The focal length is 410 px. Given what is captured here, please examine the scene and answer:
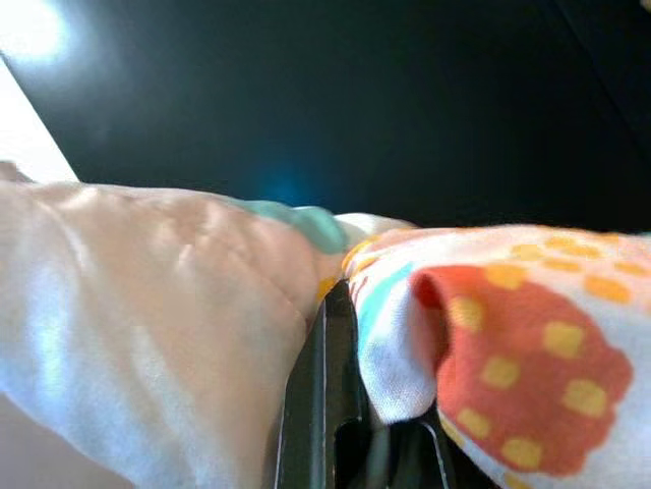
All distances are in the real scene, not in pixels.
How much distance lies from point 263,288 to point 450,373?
4.8 centimetres

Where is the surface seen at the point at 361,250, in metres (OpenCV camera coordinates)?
(0.009, 0.003, 0.103)

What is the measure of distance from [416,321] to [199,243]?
60mm

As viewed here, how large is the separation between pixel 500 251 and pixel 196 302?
0.060 meters

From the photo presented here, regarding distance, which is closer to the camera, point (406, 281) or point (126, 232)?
point (406, 281)

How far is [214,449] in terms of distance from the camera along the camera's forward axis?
0.221 feet

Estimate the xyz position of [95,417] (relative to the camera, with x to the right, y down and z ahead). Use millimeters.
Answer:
(-39, 30, 69)

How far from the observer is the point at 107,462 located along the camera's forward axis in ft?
0.227

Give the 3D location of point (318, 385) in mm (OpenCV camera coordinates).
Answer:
(-1, 24, 68)

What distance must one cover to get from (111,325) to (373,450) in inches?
2.06

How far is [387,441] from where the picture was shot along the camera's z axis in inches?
2.46

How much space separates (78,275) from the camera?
84mm

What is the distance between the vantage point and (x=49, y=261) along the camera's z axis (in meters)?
0.084

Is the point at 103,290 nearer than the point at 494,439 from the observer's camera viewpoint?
No

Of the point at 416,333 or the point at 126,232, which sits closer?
the point at 416,333

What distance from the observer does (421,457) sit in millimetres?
61

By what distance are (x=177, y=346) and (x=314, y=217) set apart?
0.070 metres

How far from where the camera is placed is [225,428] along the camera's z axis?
6.9 cm

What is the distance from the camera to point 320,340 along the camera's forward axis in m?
0.074

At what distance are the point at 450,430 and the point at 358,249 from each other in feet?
0.176

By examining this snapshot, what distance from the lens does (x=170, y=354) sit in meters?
0.075
